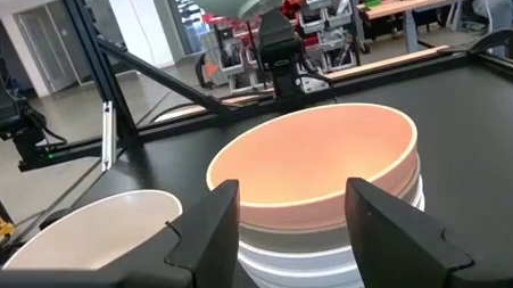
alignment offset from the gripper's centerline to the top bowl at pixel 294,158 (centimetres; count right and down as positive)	2.4, 8.8
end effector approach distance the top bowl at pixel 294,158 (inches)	8.3
